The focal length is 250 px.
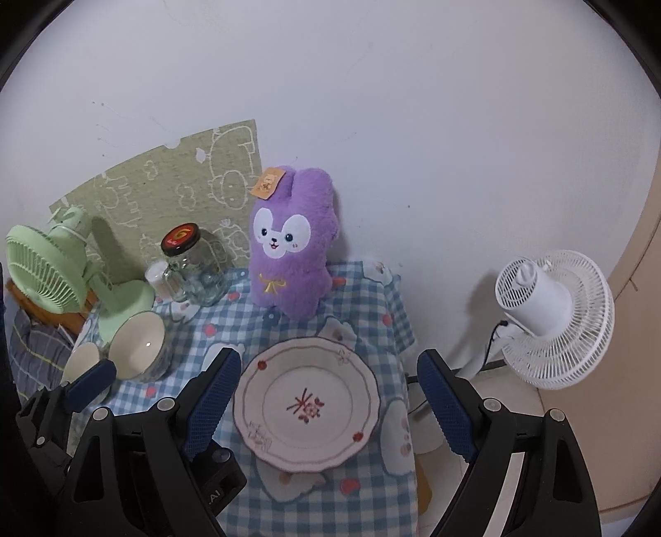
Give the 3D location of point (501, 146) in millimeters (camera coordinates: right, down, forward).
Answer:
(286, -227, 303)

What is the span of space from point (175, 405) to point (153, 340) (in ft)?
1.17

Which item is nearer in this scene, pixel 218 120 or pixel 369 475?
pixel 369 475

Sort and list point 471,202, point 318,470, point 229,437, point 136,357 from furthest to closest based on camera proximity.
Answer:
point 471,202 → point 136,357 → point 229,437 → point 318,470

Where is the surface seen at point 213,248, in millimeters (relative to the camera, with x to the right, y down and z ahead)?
(-220, -67, 450)

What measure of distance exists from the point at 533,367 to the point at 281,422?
0.45 metres

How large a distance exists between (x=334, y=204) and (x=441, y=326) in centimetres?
47.8

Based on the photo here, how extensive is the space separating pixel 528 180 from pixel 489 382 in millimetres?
967

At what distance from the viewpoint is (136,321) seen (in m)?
0.33

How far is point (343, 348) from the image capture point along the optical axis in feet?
1.06

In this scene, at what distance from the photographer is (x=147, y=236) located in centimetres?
41.7

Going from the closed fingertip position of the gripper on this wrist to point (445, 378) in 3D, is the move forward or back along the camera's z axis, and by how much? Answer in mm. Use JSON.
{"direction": "back", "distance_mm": 42}

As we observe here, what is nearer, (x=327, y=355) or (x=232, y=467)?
(x=232, y=467)

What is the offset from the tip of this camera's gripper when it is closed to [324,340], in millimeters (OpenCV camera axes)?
(-7, 39, 203)

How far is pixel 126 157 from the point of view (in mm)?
294

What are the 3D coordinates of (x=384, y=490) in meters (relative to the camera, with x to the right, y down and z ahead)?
(0.063, 0.235, 0.214)

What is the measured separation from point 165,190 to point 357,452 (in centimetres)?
48.0

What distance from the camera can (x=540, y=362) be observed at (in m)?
0.34

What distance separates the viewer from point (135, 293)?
0.44 metres

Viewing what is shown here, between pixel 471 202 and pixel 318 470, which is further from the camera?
pixel 471 202

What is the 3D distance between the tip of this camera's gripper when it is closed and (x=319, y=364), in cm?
21.3

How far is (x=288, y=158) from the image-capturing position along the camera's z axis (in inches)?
13.31

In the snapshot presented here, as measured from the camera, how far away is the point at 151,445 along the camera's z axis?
0.160ft

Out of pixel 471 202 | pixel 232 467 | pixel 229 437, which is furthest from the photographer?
pixel 471 202

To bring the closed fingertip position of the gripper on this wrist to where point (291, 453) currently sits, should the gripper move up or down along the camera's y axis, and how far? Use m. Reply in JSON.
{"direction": "down", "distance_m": 0.155}

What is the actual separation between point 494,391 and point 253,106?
4.259 feet

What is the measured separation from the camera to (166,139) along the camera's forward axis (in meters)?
0.29
